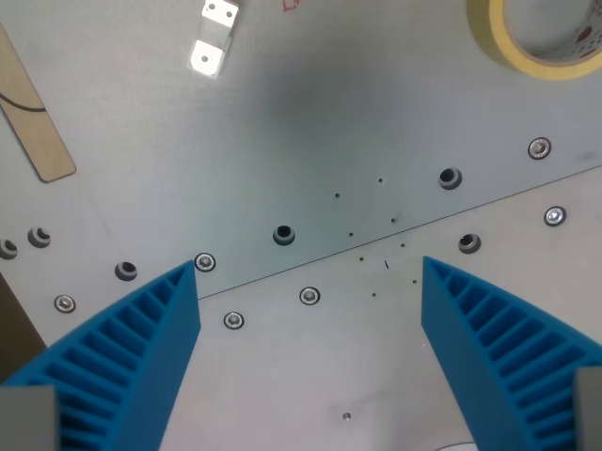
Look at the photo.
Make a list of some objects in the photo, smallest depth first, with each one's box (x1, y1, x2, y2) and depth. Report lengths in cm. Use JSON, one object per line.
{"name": "yellow masking tape roll", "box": [467, 0, 602, 80], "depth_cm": 38.6}
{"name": "brown wooden strip", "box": [0, 24, 76, 182], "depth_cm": 43.2}
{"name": "brown wooden strip", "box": [0, 273, 46, 382], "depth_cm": 50.9}

